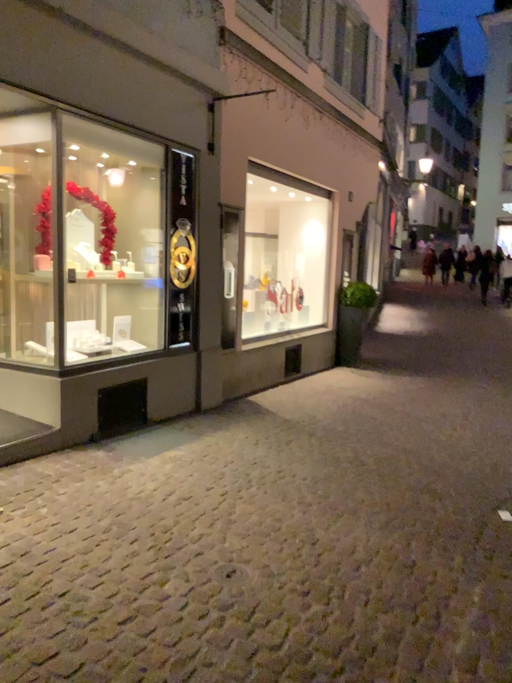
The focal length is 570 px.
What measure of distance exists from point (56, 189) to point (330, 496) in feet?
9.18

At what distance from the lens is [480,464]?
15.7 feet

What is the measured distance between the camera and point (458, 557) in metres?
3.01

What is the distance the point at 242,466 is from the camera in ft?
13.3

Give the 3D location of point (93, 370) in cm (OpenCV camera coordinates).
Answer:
(-123, 28, 435)

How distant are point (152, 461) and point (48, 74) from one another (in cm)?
269

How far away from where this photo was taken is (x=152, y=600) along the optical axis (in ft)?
7.59

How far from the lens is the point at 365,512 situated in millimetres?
3482

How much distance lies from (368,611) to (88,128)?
361 centimetres

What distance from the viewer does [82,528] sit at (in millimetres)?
2889

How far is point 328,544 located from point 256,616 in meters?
0.81

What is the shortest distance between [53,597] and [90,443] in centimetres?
210

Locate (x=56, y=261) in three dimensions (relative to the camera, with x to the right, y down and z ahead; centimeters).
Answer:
(-142, -52, 406)

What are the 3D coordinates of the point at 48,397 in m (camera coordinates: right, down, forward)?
(-1.52, 0.47, 4.18)

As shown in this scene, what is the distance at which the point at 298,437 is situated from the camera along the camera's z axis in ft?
16.0

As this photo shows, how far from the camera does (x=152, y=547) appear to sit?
2764 millimetres

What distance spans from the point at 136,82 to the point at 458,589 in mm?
4161

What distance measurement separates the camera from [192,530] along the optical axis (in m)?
2.99

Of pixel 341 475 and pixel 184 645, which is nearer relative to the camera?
pixel 184 645
